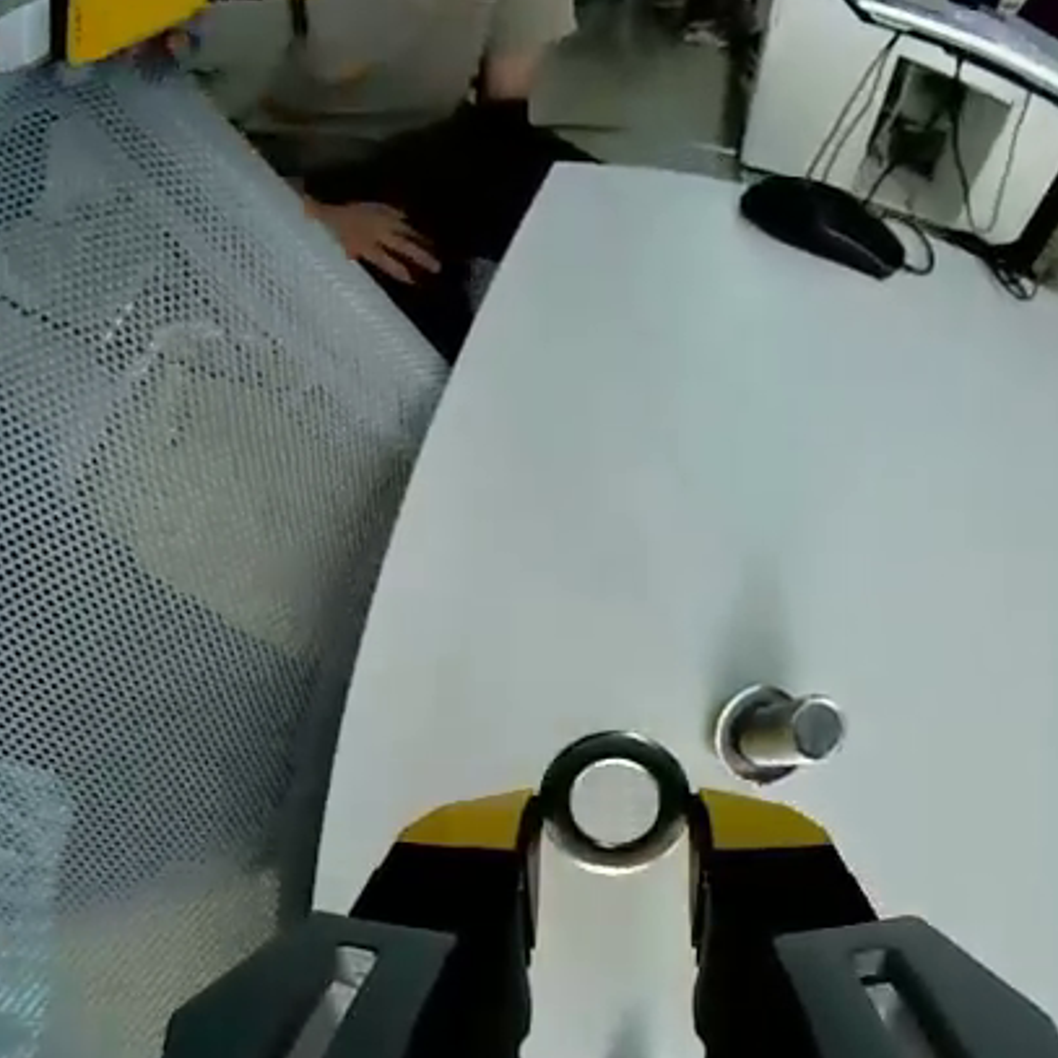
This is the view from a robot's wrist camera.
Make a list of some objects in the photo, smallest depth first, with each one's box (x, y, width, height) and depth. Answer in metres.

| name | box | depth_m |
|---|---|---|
| silver metal bolt | [738, 697, 104, 70] | 0.133 |
| black computer mouse | [741, 177, 164, 101] | 0.271 |

